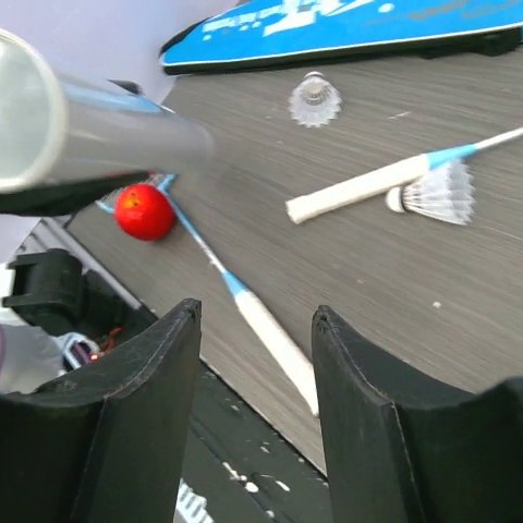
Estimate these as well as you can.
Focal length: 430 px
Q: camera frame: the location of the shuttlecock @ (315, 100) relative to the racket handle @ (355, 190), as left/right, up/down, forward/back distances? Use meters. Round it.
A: 0.03m left, then 0.13m up, then 0.09m forward
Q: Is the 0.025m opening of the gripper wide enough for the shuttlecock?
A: Nope
